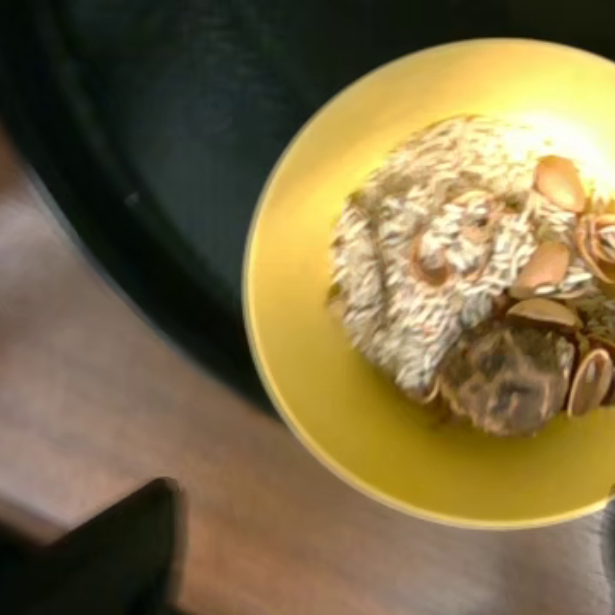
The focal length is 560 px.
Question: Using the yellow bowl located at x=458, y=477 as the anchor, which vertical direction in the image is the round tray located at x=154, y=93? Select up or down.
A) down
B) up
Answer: B) up

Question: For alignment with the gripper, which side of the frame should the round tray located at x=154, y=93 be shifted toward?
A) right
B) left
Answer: A) right

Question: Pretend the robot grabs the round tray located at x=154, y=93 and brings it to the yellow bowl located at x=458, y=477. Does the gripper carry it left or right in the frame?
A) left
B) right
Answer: B) right

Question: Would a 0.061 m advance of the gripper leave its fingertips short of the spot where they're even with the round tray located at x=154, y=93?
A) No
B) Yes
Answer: B) Yes

